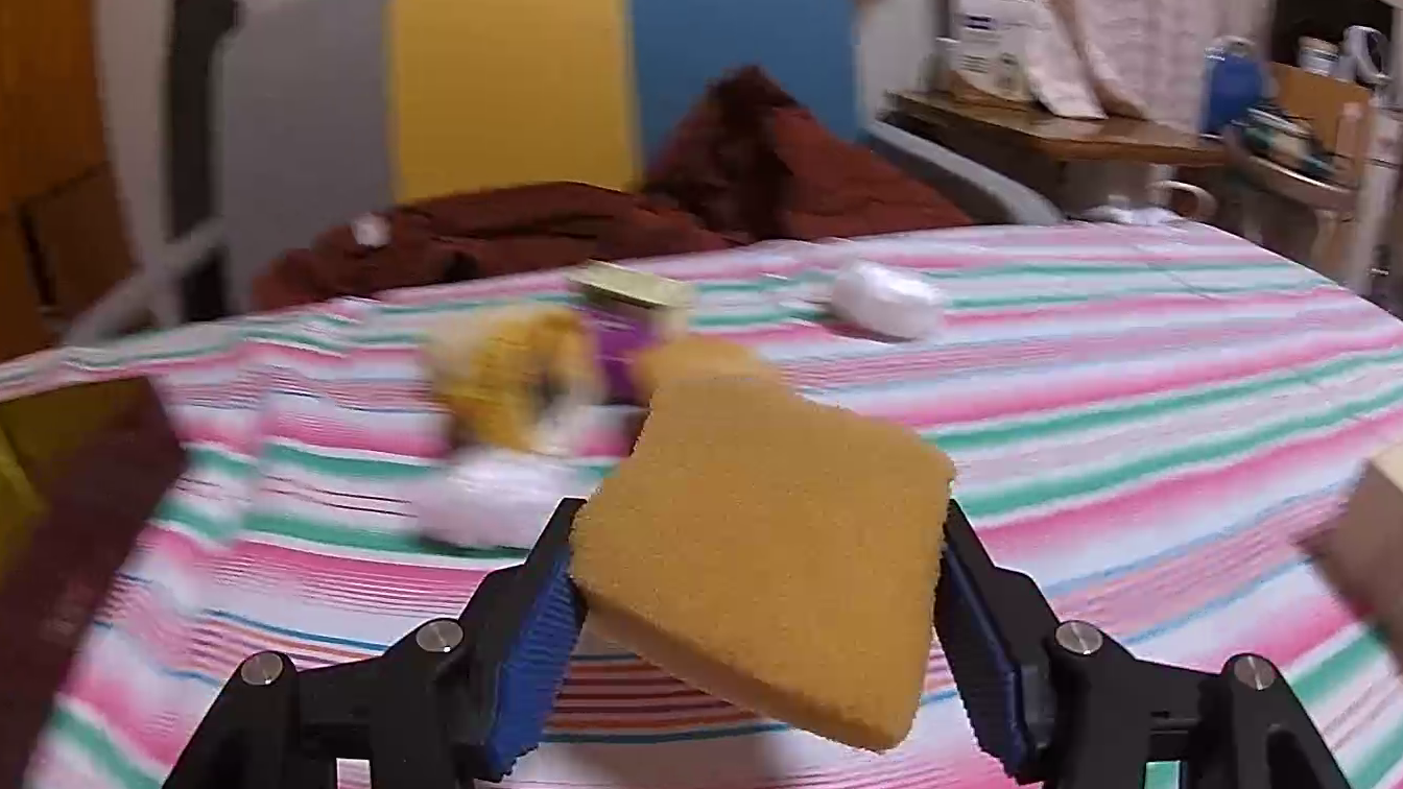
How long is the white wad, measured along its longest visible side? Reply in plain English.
End to end, the white wad spans about 6.6 centimeters.
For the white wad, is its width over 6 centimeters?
No.
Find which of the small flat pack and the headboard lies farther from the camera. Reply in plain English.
As for the small flat pack and the headboard, the farther away is the headboard.
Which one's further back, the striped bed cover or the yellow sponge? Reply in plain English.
Of the pair the striped bed cover and the yellow sponge, the one farther out is the striped bed cover.
